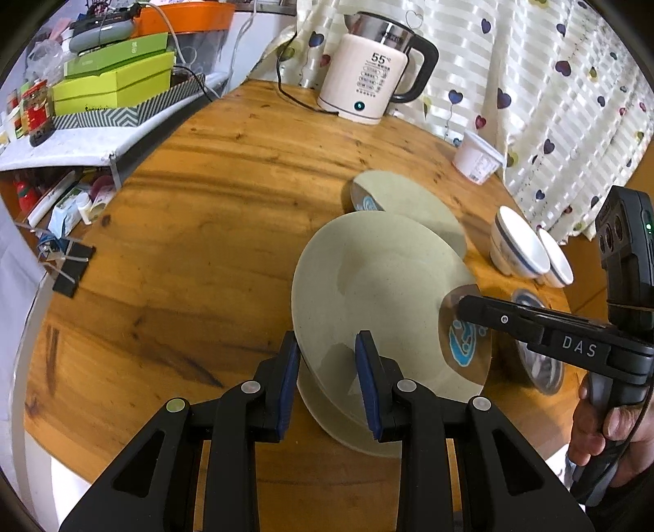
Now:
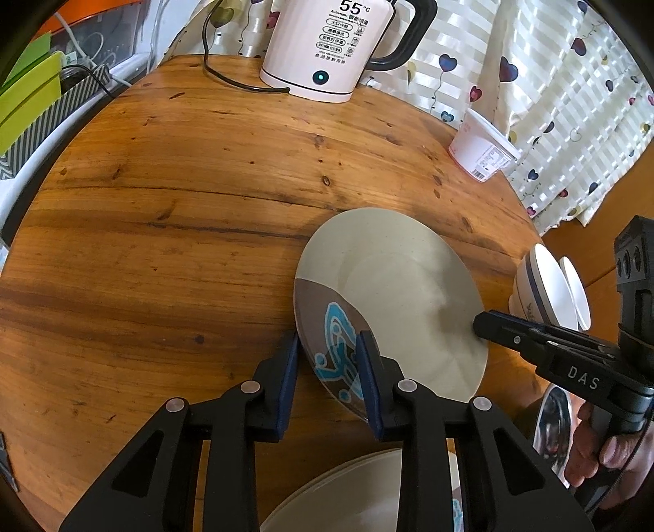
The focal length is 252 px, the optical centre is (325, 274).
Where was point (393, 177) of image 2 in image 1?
[404, 167]
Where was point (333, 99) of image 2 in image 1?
[368, 122]
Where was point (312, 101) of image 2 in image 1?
[354, 122]
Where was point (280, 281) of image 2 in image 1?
[338, 192]
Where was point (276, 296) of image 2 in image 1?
[335, 197]
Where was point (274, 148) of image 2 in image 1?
[332, 143]
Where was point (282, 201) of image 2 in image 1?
[338, 165]
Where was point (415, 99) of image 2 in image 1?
[431, 127]
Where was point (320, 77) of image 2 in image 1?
[359, 105]
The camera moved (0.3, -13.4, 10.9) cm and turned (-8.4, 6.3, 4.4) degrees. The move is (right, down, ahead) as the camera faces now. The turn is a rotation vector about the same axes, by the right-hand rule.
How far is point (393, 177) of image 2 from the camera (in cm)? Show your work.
Same point in image 1: (404, 167)
Lens distortion: too large to triangulate
Depth ≈ 24.2 cm
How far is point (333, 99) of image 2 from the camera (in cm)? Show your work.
Same point in image 1: (368, 122)
Lens distortion: too large to triangulate
Depth ≈ 28.6 cm
